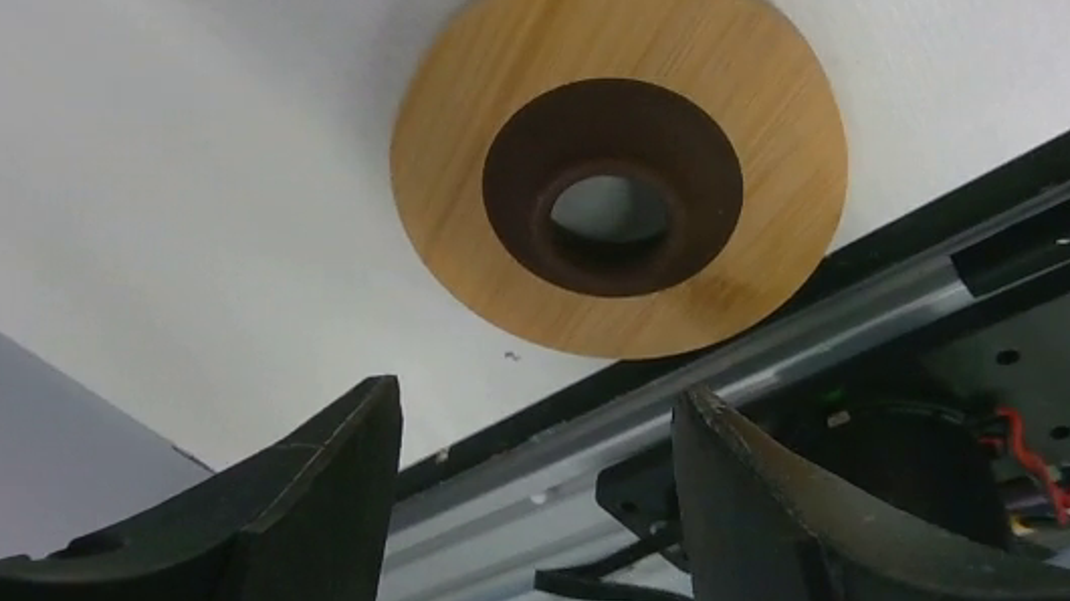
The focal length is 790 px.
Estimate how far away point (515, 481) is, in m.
0.314
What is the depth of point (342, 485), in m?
0.108
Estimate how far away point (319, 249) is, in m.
0.250
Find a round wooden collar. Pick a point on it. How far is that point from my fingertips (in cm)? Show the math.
Where the fingertips would meet: at (532, 405), depth ≈ 14.9 cm
Round wooden collar: at (634, 65), depth ≈ 18.6 cm
Ahead = object depth − fingertip depth = 18.6 − 14.9 = 3.7 cm
Right of the fingertips ≈ 2.4 cm
Down from the fingertips ≈ -7.5 cm
Total distance = √(ahead² + right² + down²) = √(3.7² + 2.4² + (-7.5)²) = 8.7 cm
